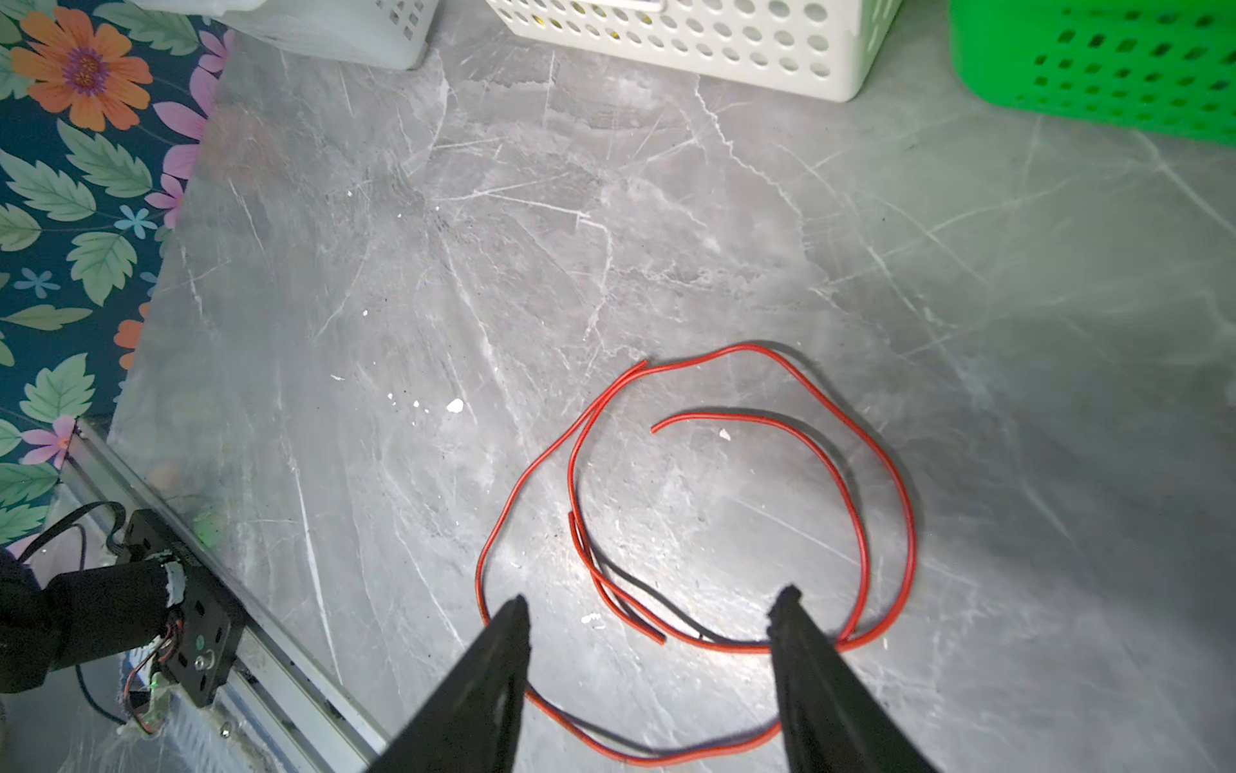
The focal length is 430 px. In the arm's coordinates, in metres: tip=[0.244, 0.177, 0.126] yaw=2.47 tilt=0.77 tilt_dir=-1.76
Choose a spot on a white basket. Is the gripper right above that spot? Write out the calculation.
White basket: at (800, 46)
Spot straight below the gripper: (743, 544)
Offset right in the picture ≈ 0.041 m
Offset up in the picture ≈ 0.196 m
Picture right, in the arm's axes = (cos(yaw), sin(yaw)) = (cos(2.47), sin(2.47)) = (-0.783, 0.622)
Picture up, in the arm's axes = (-sin(yaw), cos(yaw)) = (-0.622, -0.783)
Move = offset right * picture right + offset up * picture up = 0.041 * (-0.783, 0.622) + 0.196 * (-0.622, -0.783) = (-0.154, -0.128) m
Target = tip + move = (0.244, 0.177) + (-0.154, -0.128) = (0.090, 0.049) m
Length of the move = sqrt((-0.154)^2 + (-0.128)^2) = 0.200 m
Lined up (within 0.02 m)? 0.200 >= 0.02, so no
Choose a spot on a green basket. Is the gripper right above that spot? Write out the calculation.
Green basket: at (1130, 62)
Spot straight below the gripper: (743, 544)
Offset right in the picture ≈ 0.131 m
Offset up in the picture ≈ 0.142 m
Picture right, in the arm's axes = (cos(yaw), sin(yaw)) = (cos(2.47), sin(2.47)) = (-0.783, 0.622)
Picture up, in the arm's axes = (-sin(yaw), cos(yaw)) = (-0.622, -0.783)
Move = offset right * picture right + offset up * picture up = 0.131 * (-0.783, 0.622) + 0.142 * (-0.622, -0.783) = (-0.191, -0.030) m
Target = tip + move = (0.244, 0.177) + (-0.191, -0.030) = (0.053, 0.147) m
Length of the move = sqrt((-0.191)^2 + (-0.030)^2) = 0.193 m
Lined up (within 0.02 m)? 0.193 >= 0.02, so no
